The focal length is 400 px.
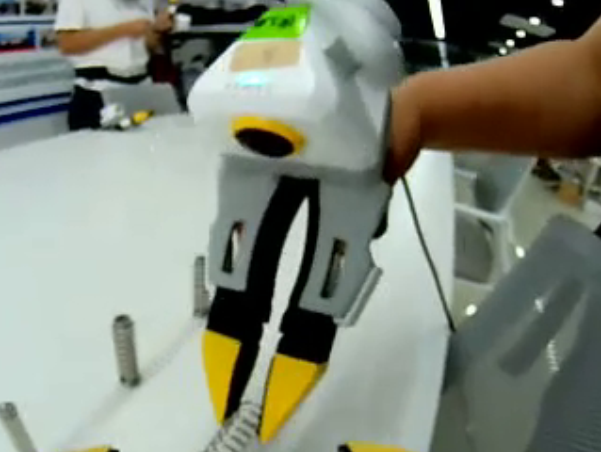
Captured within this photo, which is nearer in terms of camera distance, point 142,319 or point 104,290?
point 142,319

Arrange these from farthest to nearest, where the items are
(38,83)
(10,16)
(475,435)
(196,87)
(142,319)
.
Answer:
1. (38,83)
2. (10,16)
3. (142,319)
4. (475,435)
5. (196,87)

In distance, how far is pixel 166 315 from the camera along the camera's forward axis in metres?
0.343

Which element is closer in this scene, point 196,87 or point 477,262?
point 196,87

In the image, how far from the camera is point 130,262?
1.380 ft

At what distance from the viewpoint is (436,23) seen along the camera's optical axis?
4.789 metres

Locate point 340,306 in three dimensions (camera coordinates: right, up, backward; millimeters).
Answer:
(17, -34, -167)

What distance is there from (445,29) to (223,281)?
578.6 centimetres

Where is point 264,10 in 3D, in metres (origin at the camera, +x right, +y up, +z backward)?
(-0.161, 1.337, -2.213)

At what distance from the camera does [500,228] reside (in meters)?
1.002

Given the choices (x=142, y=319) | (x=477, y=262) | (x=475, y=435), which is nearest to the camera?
(x=475, y=435)

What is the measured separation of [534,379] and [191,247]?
395 mm

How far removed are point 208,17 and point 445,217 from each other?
7.282 ft

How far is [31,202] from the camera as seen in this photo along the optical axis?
0.562m

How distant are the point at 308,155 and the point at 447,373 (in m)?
0.287

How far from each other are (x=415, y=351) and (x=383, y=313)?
6.1 centimetres

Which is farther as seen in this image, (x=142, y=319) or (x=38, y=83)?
(x=38, y=83)

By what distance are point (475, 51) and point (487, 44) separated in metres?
0.217

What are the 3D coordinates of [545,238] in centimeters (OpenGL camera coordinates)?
(21.7, -0.5, -30.4)

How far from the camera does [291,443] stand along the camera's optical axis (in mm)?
234

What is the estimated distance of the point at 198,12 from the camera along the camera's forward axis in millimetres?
2280

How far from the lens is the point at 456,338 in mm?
363

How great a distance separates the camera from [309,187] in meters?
0.186
